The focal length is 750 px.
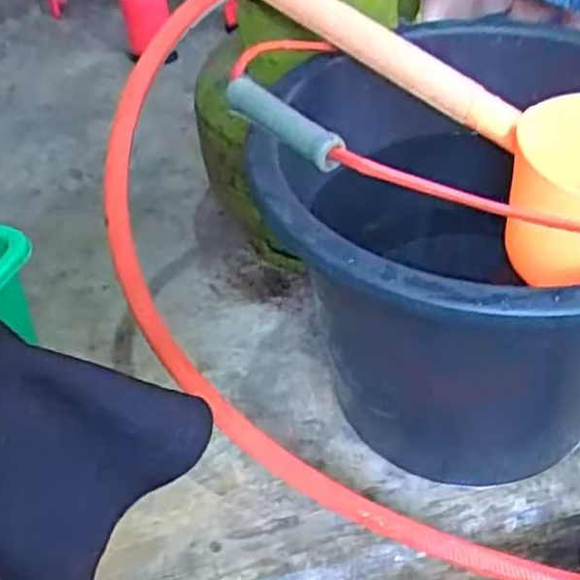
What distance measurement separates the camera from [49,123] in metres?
0.998

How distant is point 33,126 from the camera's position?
99.3 centimetres

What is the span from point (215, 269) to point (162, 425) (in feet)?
1.583

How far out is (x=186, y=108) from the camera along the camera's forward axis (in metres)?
1.010

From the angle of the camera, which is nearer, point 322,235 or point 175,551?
point 322,235

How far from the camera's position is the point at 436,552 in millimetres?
522

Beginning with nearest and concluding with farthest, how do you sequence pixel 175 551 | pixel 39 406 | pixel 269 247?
pixel 39 406 < pixel 175 551 < pixel 269 247

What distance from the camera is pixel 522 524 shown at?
0.559 metres

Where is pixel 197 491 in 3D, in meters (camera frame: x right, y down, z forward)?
(-0.073, 0.160, 0.590)

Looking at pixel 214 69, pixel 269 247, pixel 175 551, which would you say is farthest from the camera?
pixel 269 247

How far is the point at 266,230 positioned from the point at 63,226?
0.818 ft

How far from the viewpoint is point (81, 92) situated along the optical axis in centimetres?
104.8

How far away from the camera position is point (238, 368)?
26.94 inches

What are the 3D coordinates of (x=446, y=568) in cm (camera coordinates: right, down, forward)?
(11.9, 21.3, 55.1)

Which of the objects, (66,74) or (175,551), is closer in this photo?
(175,551)

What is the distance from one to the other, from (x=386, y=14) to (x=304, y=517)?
15.26 inches

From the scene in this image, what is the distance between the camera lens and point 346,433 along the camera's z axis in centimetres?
62.5

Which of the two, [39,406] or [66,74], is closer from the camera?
[39,406]

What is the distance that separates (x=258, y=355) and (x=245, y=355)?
0.48 inches

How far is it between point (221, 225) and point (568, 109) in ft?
1.384

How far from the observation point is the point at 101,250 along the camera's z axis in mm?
801

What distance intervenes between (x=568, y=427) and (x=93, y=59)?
84.7cm

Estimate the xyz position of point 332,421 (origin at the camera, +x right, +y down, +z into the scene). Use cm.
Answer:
(3.6, 11.2, 63.3)
